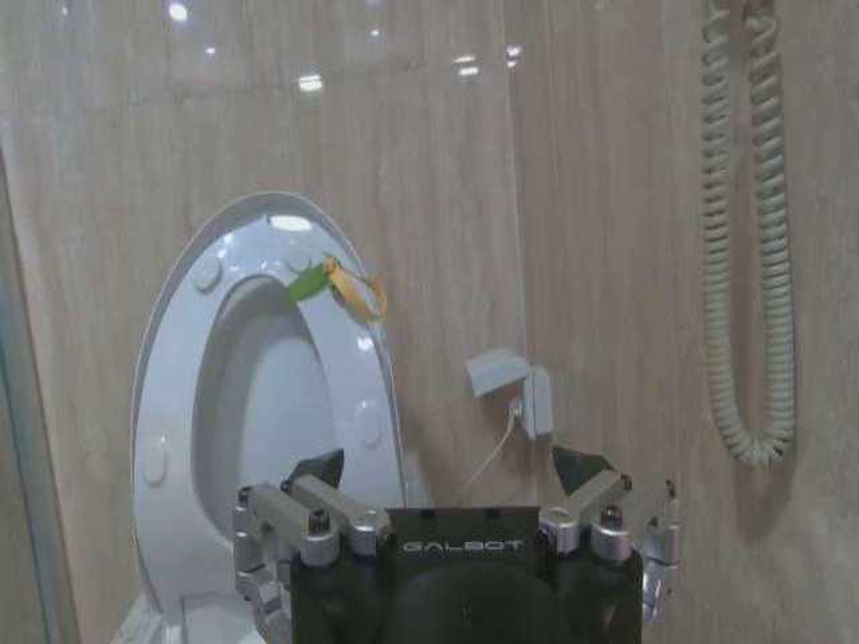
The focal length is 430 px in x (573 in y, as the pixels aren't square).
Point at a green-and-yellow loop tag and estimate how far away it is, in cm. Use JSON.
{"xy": [326, 274], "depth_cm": 61.7}
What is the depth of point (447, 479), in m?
1.006
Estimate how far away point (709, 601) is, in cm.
42.7
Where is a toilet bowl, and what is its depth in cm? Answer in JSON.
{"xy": [255, 381], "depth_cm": 69.5}
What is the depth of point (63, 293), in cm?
91.2
